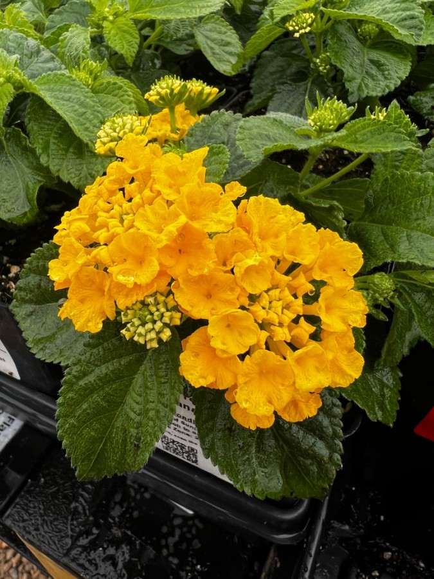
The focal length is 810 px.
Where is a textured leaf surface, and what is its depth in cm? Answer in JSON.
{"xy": [117, 402], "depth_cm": 24.6}
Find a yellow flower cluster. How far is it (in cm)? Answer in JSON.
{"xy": [213, 282], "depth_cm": 21.5}
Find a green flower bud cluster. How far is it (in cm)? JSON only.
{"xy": [182, 93], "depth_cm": 25.6}
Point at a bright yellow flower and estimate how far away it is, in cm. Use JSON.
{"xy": [206, 294], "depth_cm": 21.6}
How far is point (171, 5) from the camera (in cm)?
30.4
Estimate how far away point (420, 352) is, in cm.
29.5
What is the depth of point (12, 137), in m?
0.289
